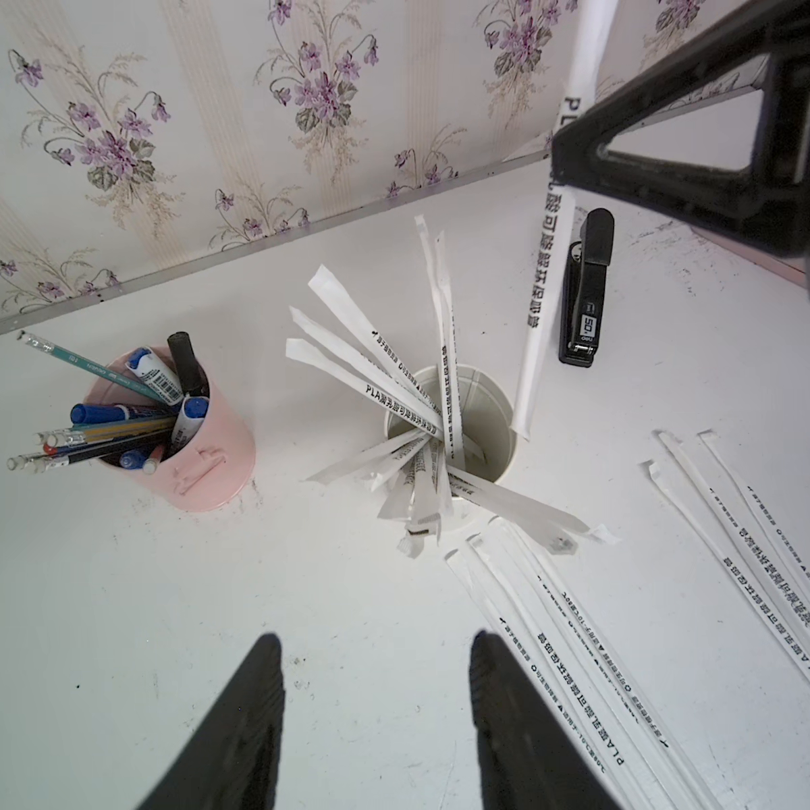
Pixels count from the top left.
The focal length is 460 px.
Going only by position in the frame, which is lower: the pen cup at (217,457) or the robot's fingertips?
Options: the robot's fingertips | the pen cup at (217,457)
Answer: the robot's fingertips
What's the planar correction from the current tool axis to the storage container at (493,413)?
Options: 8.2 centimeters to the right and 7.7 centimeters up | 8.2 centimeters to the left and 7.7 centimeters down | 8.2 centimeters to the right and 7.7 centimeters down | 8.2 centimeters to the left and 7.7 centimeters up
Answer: 8.2 centimeters to the right and 7.7 centimeters down
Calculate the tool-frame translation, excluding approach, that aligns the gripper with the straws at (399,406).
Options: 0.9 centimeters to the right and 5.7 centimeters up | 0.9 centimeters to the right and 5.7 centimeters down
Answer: 0.9 centimeters to the right and 5.7 centimeters down
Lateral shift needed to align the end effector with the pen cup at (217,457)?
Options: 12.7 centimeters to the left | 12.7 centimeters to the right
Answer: 12.7 centimeters to the left
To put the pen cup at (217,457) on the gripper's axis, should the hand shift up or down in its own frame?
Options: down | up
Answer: down
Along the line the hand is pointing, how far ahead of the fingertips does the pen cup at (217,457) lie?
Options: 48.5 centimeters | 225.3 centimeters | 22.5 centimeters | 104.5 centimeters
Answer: 22.5 centimeters
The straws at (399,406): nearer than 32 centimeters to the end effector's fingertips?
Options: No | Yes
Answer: Yes
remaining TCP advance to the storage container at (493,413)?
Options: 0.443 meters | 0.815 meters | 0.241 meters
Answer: 0.241 meters
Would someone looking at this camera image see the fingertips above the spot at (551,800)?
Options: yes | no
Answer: yes
